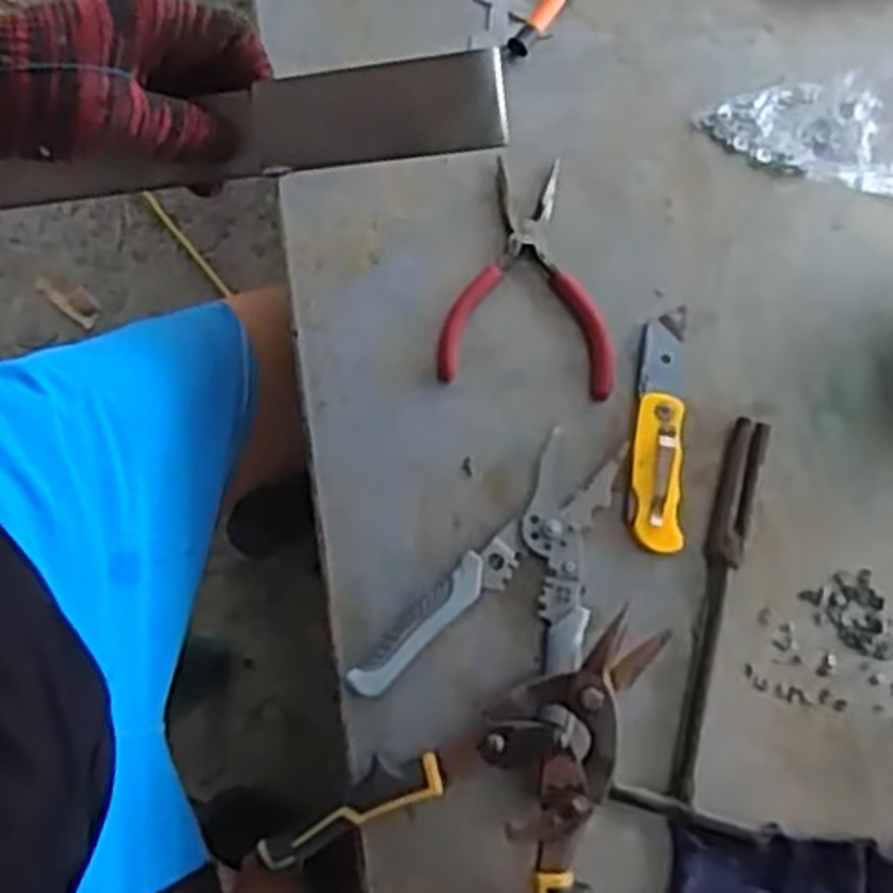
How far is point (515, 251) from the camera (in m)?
0.66
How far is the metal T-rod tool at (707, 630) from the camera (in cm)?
61.6
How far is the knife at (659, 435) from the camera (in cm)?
64.0
